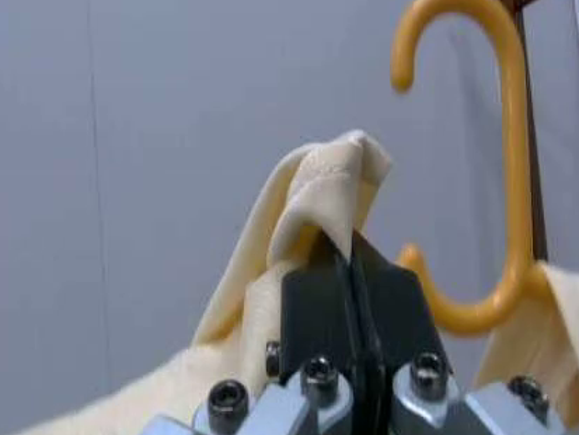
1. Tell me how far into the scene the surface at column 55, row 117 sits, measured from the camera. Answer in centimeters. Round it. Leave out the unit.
60
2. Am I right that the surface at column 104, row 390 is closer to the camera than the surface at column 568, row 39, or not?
Yes
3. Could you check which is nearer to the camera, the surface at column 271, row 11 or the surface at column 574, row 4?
surface at column 271, row 11
